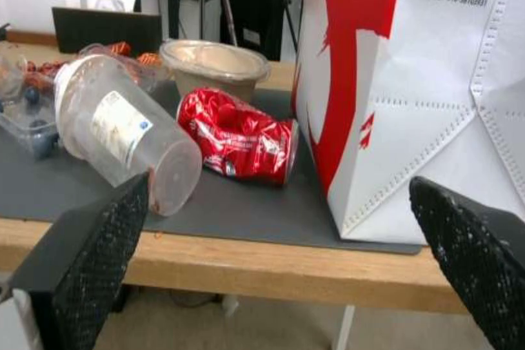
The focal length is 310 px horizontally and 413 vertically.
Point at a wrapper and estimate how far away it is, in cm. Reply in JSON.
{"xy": [238, 136], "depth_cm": 33.3}
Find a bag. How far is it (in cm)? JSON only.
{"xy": [431, 84], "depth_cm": 22.8}
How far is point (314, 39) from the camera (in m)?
0.359
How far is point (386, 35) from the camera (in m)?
0.214
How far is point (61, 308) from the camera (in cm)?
7.2
